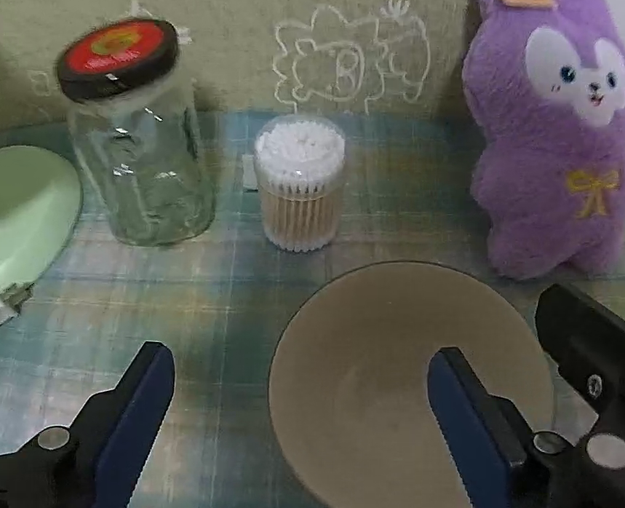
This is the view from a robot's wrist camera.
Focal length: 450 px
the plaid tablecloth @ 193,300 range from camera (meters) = 0.283
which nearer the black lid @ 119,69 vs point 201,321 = black lid @ 119,69
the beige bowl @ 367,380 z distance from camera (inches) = 8.5
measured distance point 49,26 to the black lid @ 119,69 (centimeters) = 18.4
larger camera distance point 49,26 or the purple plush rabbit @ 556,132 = point 49,26
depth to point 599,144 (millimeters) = 236
